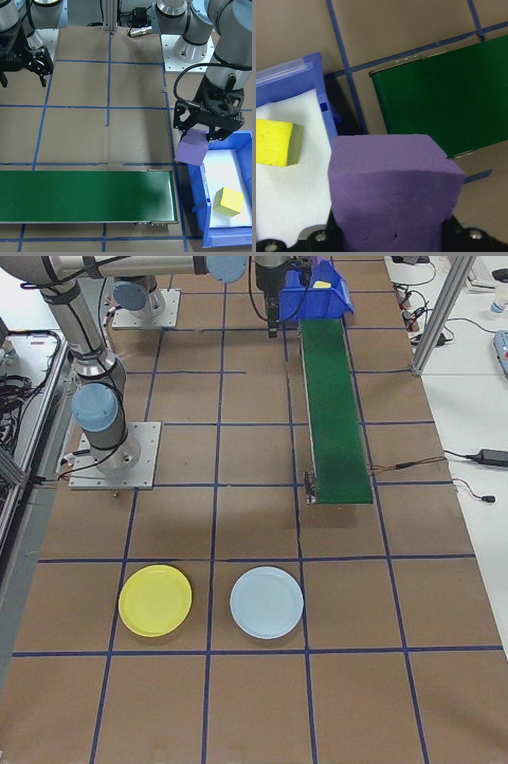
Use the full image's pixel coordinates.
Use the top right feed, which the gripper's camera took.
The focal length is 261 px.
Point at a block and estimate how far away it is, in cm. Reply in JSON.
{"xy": [396, 190], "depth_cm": 11.7}
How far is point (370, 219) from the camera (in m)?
0.12
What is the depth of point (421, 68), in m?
0.39
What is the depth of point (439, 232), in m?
0.12
